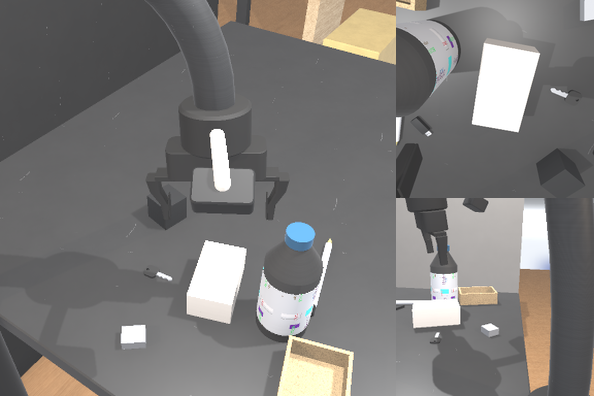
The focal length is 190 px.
What's the camera's distance to the spot at (412,57), in cm?
12.4 centimetres.
Depth check: which is nearer the camera, the block seen at (504,84) or the key seen at (568,96)?
The block.
What's the camera's distance to the spot at (447,29), in cm?
21.2 centimetres.
Which is farther out, the spot at (402,36) or the plug seen at (421,126)?
The plug seen at (421,126).
The spot at (463,21) vs the spot at (401,59), which is nearer the lens?
The spot at (401,59).
How much distance separates the camera from the spot at (462,103), in cm?
26.4 centimetres.
Distance between the plug seen at (421,126) and the block seen at (504,84) please
Use cm.
14.4 centimetres.
